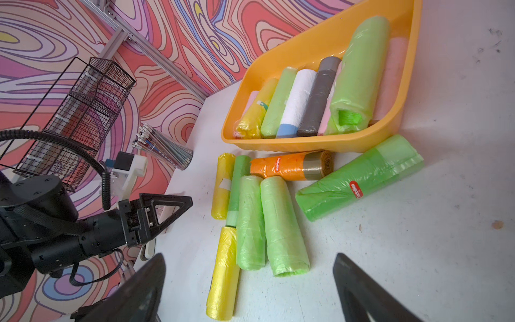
(1) State the lateral offset of the long yellow roll at x=226, y=272 with respect to the gripper tips. [centimeters] Format: JSON Count right as positive.
Solution: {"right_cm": -4.0}
(2) How far should you strafe to line up with the labelled green roll at x=392, y=160? [centimeters] Format: JSON Count right as positive.
Solution: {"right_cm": 16.5}
(3) Compute the distance from the fingertips to the light green roll at x=251, y=220. [centimeters] Format: JSON
Solution: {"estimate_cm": 21.5}
(4) How far must the end effector travel sideways and vertically to aim directly at the pale green roll at x=353, y=103? [centimeters] Format: JSON Use signs: + is right and down.
Solution: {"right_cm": 12.2, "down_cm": -4.9}
